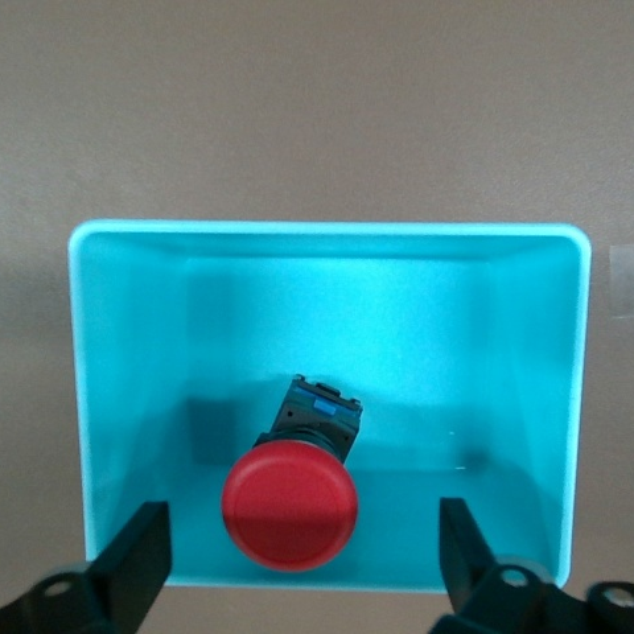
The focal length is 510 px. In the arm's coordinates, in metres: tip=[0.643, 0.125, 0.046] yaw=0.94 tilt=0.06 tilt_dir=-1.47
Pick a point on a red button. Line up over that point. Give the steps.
Red button: pixel (289, 505)
Going straight down, the gripper lands at: (306, 516)
Offset right in the picture ≈ -0.001 m
Offset up in the picture ≈ 0.015 m
Picture right, in the arm's axes = (cos(yaw), sin(yaw)) = (cos(0.94), sin(0.94)) = (0.590, 0.808)
Picture up, in the arm's axes = (-sin(yaw), cos(yaw)) = (-0.808, 0.590)
Move = offset right × picture right + offset up × picture up = -0.001 × (0.590, 0.808) + 0.015 × (-0.808, 0.590) = (-0.013, 0.008) m
New position = tip + move = (0.643, 0.125) + (-0.013, 0.008) = (0.630, 0.133) m
Distance to move = √((-0.013)² + 0.008²) = 0.015 m
Lined up to begin with (within 0.02 m)? 0.015 < 0.02, so yes
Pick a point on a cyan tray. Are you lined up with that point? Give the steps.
Cyan tray: pixel (123, 344)
Going straight down, the gripper lands at: (306, 516)
Offset right in the picture ≈ -0.057 m
Offset up in the picture ≈ 0.056 m
Picture right, in the arm's axes = (cos(yaw), sin(yaw)) = (cos(0.94), sin(0.94)) = (0.590, 0.808)
Picture up, in the arm's axes = (-sin(yaw), cos(yaw)) = (-0.808, 0.590)
Move = offset right × picture right + offset up × picture up = -0.057 × (0.590, 0.808) + 0.056 × (-0.808, 0.590) = (-0.079, -0.013) m
New position = tip + move = (0.643, 0.125) + (-0.079, -0.013) = (0.564, 0.112) m
Distance to move = √((-0.079)² + (-0.013)²) = 0.080 m
Lined up (within 0.02 m)? 0.080 ≥ 0.02, so no
